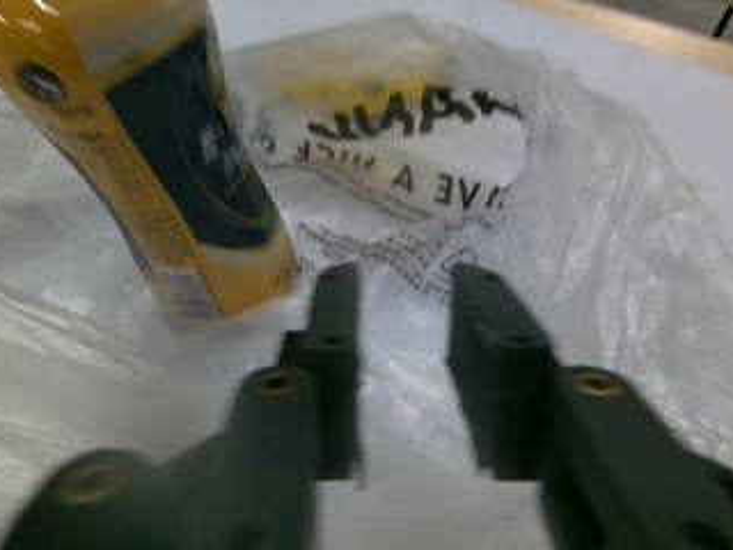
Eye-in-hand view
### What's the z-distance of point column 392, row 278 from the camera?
19.9 cm

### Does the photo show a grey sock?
no

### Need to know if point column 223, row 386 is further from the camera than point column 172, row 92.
yes

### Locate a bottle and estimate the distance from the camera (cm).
column 163, row 150, 13.9 cm

